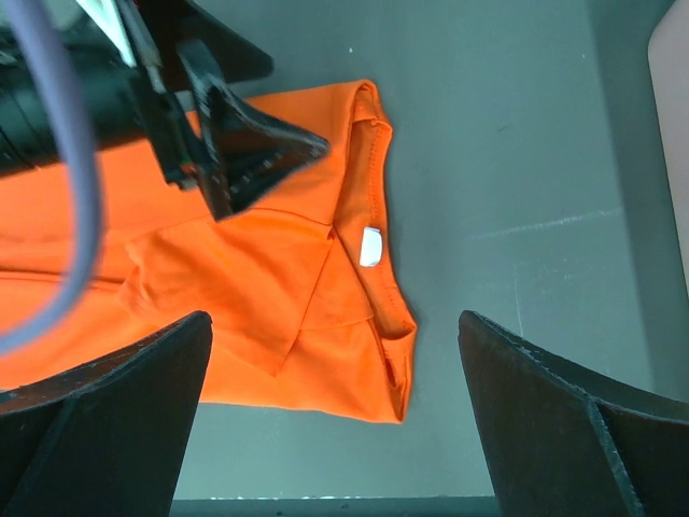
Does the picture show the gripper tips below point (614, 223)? Yes
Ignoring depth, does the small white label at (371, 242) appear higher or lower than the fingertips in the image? Higher
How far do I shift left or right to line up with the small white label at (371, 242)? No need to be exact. Right: 2 centimeters
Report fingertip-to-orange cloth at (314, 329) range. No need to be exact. 16 centimeters
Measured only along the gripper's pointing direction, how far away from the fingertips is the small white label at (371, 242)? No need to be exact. 12 centimeters
